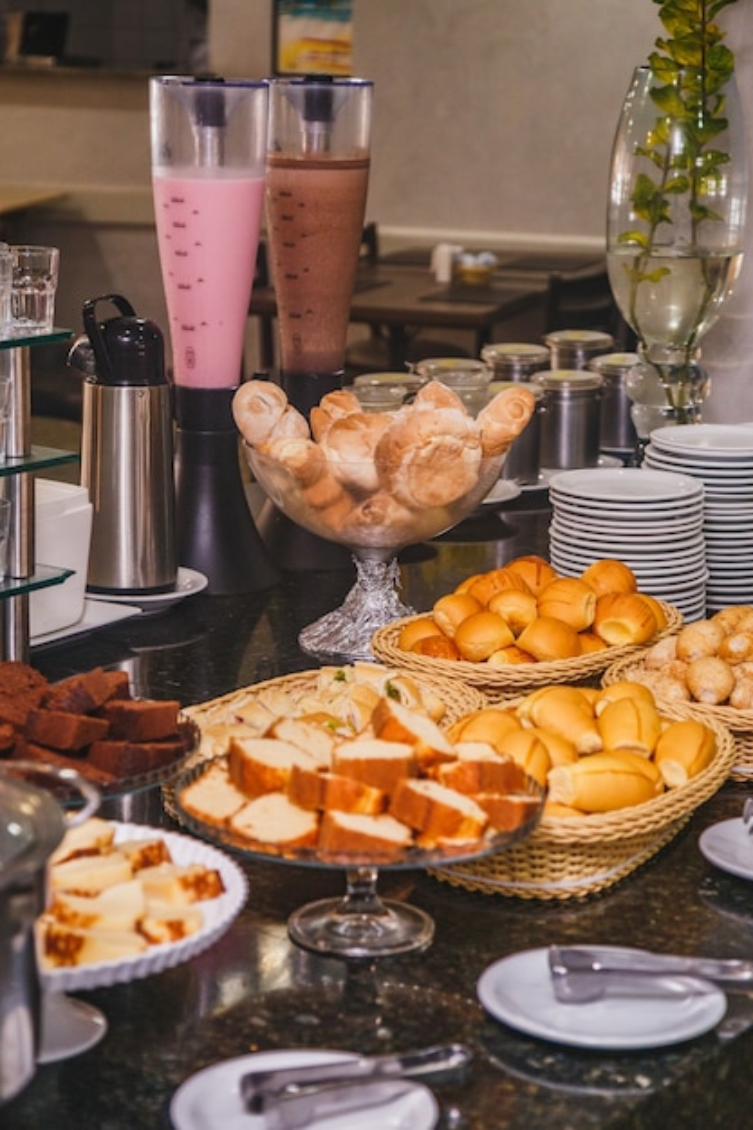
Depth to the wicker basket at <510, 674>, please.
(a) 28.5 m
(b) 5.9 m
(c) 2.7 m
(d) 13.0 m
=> c
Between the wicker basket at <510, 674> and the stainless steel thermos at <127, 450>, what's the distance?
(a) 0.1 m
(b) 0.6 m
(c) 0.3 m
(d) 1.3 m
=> b
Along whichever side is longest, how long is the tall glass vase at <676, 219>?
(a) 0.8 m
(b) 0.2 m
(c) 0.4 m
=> c
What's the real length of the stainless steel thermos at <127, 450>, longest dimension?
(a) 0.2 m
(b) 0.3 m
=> b
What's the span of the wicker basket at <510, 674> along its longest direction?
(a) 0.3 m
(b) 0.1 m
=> a
